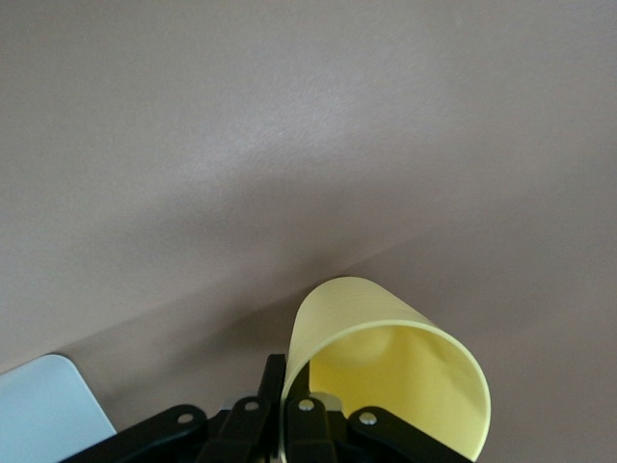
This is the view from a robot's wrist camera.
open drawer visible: Nope.
camera-to-surface at (510, 317) distance: 22.5 centimetres.
camera range to the cup: 19.6 centimetres.
